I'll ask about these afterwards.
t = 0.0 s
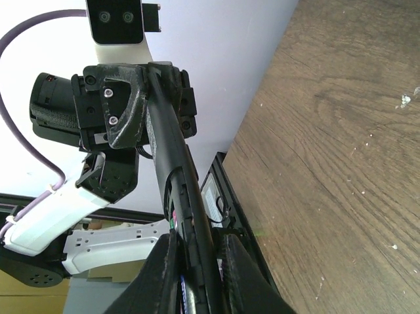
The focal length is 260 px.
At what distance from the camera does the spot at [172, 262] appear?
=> 6.9 cm
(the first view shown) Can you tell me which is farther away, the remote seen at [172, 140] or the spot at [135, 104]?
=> the spot at [135, 104]
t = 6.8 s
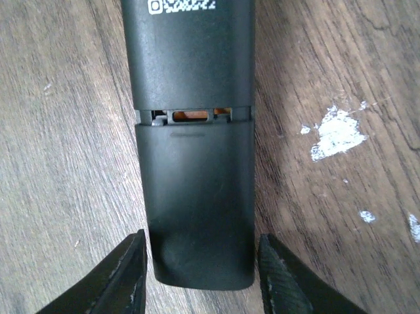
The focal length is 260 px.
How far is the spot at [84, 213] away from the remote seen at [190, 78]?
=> 8.5 cm
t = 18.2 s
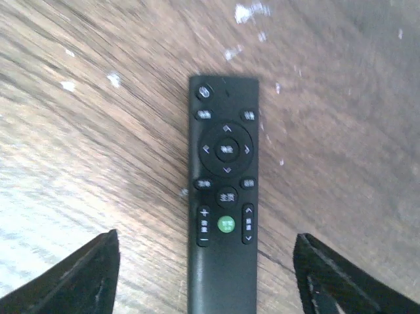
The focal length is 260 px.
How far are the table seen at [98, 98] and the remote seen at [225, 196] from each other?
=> 8.5 cm
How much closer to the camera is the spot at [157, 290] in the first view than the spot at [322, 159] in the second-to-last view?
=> 4.0 cm
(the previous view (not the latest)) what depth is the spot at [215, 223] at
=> 8.4 cm
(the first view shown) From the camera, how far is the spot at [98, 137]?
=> 21.3 cm
